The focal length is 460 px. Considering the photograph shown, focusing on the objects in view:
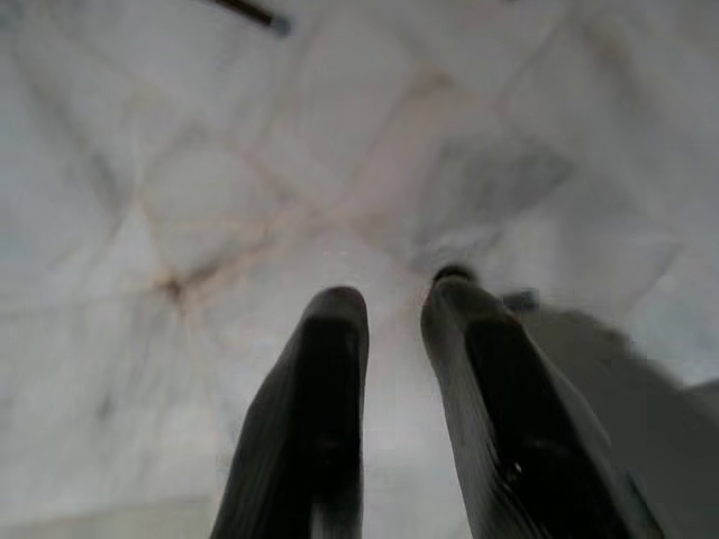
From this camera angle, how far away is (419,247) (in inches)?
25.71

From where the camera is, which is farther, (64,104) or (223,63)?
(64,104)

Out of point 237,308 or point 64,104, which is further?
point 64,104

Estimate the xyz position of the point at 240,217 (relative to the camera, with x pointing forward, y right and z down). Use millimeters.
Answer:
(672, -178, -76)

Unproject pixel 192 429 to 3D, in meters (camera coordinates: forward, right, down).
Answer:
(0.684, -0.254, 0.240)

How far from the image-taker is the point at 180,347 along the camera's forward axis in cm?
68.3

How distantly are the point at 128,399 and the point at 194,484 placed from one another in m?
0.163

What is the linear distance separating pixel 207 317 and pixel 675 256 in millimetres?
671

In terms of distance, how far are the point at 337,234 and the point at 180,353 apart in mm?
295

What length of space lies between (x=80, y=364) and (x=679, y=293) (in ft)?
2.898

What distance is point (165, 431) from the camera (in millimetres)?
688

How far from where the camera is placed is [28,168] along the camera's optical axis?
772mm

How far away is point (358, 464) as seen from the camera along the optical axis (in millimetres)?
71

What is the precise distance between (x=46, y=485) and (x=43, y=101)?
25.30 inches

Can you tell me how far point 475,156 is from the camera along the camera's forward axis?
0.646 m

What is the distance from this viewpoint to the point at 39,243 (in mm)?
737

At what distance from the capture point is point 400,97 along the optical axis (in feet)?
2.142

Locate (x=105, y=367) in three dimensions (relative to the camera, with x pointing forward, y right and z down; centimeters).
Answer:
(69.9, -39.4, 15.1)

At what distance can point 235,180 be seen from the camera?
67.3 cm

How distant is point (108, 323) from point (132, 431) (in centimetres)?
16.8
